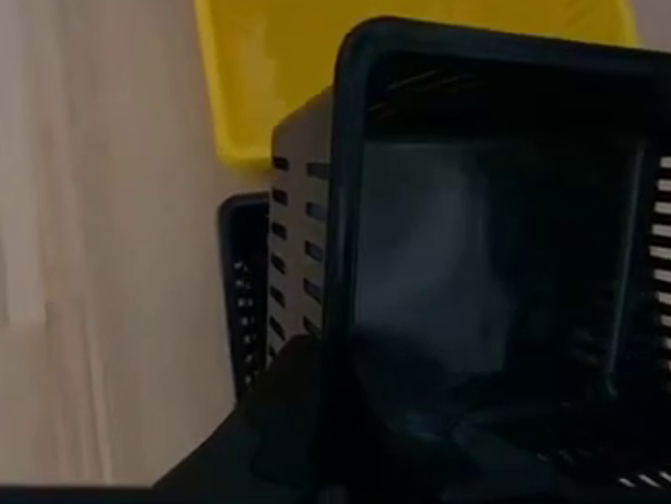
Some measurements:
Q1. Quick one: depth of the spot at pixel [335, 195]?
A1. About 102 mm

Q2. From the camera's point of view, which is nearer: the spot at pixel [75, 77] or the spot at pixel [566, 324]?
A2. The spot at pixel [566, 324]

Q3. Taking 300 mm as the threshold, is the spot at pixel [546, 256] beyond it from the camera? True or false?
A3. False

Q4. ok so the spot at pixel [247, 64] and the spot at pixel [2, 50], which one is further away from the camera in this shot
A4. The spot at pixel [2, 50]

Q5. What distance is the spot at pixel [381, 412] from the camera at?
A5. About 77 mm

Q6. How far apart, point to point, are the spot at pixel [2, 50] and the spot at pixel [546, 256]?
A6. About 376 mm

Q7. Give the 3D distance separating the spot at pixel [381, 412] and the spot at pixel [335, 195].
A7. About 39 mm

